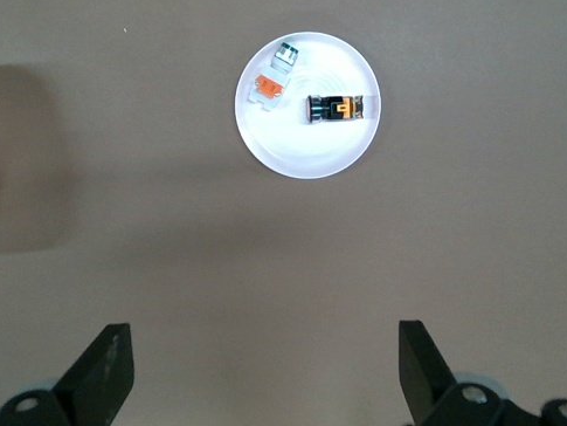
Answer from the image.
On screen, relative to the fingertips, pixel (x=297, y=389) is lower.
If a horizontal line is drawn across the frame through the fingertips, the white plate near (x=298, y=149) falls above it.
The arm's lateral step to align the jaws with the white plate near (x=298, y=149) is 2 cm right.
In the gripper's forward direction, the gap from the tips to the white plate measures 44 cm.
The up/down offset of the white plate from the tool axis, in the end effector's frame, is 3 cm up.
